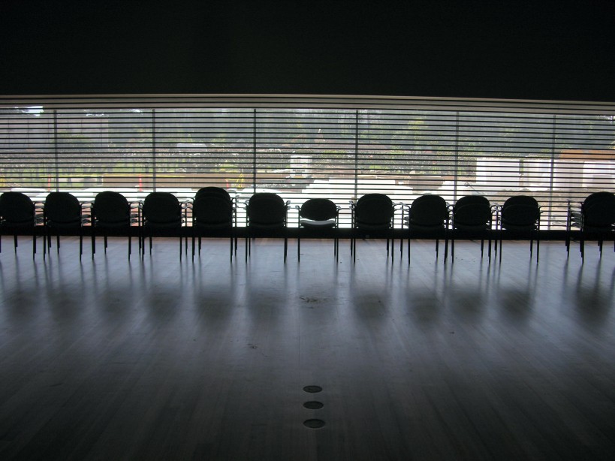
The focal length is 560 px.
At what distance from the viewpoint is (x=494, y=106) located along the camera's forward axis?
9938 mm

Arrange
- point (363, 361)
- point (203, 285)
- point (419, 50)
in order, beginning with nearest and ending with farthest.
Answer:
point (363, 361), point (203, 285), point (419, 50)

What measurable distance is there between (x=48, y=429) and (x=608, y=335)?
14.5 ft

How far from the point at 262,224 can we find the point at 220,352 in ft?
13.1

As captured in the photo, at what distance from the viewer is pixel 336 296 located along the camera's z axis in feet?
19.9

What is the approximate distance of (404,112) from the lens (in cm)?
1009

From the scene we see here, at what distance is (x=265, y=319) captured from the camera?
204 inches

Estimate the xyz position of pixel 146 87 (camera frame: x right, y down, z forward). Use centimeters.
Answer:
(-271, -242, 939)

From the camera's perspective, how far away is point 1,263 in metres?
7.76

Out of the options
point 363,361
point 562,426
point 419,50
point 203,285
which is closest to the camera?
point 562,426

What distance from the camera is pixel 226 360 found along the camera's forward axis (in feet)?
13.5

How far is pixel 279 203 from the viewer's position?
814 cm

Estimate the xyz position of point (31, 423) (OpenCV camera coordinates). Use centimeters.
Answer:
(-155, 108, 312)

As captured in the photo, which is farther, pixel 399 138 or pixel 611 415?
pixel 399 138

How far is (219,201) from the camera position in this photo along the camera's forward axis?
8.02 meters

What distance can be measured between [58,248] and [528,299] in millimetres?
6762

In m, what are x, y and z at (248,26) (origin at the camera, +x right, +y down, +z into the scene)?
(-1.00, -3.42, 9.33)

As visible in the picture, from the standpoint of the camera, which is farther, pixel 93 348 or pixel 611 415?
pixel 93 348

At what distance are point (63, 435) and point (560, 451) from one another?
261 cm

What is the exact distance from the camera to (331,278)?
700cm

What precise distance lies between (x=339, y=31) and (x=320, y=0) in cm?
60

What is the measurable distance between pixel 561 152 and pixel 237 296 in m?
7.18

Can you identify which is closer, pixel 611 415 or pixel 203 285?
pixel 611 415
